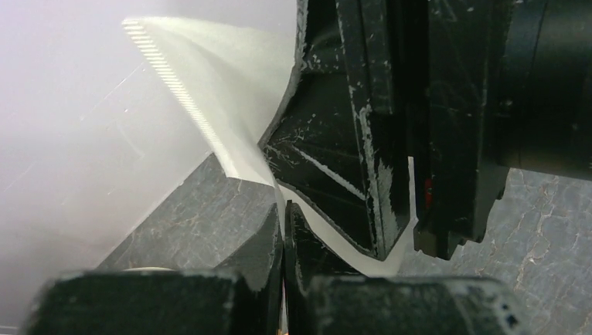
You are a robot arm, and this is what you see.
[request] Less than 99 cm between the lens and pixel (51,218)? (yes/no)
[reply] Yes
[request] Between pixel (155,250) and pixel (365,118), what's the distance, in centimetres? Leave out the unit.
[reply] 65.7
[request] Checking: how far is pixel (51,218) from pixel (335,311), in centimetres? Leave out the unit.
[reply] 70.4
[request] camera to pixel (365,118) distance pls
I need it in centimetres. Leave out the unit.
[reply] 8.3
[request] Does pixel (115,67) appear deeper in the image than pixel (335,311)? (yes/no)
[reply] Yes
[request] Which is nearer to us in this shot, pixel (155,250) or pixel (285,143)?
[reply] pixel (285,143)
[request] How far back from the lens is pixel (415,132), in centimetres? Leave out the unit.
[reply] 9.4
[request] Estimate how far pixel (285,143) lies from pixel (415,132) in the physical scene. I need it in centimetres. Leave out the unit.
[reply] 5.1
